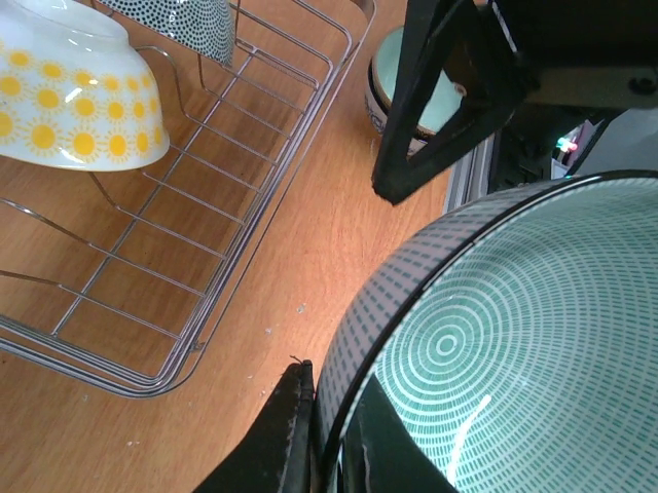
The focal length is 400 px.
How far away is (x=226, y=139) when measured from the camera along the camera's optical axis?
33.9 cm

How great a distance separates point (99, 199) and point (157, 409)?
0.152 meters

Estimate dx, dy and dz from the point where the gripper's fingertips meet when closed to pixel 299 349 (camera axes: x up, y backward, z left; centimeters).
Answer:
(-4.4, -19.8, 2.0)

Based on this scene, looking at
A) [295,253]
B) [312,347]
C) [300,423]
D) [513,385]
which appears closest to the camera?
[300,423]

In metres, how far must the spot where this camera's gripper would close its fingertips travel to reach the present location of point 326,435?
0.026

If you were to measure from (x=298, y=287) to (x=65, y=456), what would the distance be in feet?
0.578

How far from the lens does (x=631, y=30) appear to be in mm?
126

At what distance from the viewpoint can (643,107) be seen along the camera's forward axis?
0.134m

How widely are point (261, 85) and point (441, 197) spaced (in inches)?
7.96

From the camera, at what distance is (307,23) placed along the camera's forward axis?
427mm

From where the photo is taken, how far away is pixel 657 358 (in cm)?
12.1

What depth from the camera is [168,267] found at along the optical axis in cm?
28.5

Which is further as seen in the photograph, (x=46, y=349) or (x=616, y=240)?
(x=46, y=349)

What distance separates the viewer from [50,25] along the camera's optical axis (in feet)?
0.612

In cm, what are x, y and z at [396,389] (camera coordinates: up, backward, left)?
(-4.5, -12.3, -2.2)

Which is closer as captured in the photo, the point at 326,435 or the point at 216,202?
the point at 326,435

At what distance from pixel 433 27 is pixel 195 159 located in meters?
0.236

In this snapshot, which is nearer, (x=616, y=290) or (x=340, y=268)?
(x=616, y=290)

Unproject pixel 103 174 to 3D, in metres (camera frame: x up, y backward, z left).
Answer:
(0.051, -0.295, 0.164)

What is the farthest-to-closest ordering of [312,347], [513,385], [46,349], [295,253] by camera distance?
[295,253]
[312,347]
[46,349]
[513,385]

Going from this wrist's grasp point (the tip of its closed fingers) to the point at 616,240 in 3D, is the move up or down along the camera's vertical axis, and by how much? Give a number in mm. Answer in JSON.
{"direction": "up", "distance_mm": 35}

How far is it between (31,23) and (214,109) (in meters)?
0.154

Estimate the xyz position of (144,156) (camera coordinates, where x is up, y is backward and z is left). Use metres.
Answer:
(0.049, -0.224, 0.101)

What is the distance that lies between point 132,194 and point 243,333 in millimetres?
131

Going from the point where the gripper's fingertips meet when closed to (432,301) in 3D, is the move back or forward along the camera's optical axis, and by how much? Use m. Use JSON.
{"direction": "forward", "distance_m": 0.025}

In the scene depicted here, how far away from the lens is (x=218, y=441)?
10.02 inches

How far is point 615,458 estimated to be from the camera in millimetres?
119
